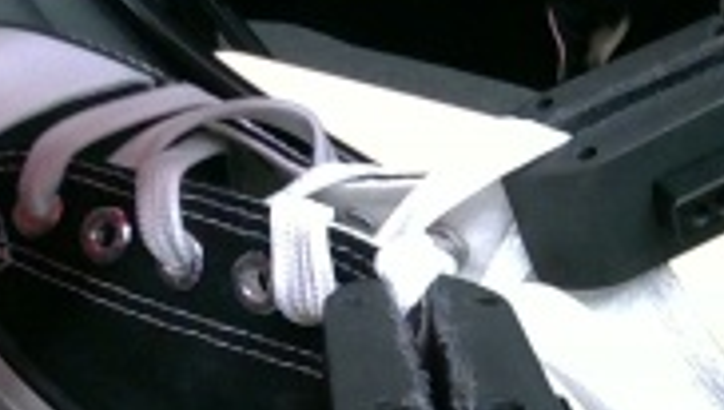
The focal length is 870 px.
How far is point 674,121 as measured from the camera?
12.3 cm

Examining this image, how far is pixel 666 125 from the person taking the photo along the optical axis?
123 millimetres

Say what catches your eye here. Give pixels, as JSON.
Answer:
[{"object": "sneaker", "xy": [89, 280]}, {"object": "white lace", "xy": [308, 240]}]

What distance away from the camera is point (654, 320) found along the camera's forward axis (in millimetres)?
126

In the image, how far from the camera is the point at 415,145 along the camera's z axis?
502mm

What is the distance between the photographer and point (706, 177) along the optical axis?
0.406 ft

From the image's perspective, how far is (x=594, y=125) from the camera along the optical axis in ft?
0.42

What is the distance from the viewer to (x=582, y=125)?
0.433ft

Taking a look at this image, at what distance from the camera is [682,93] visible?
12.7 cm
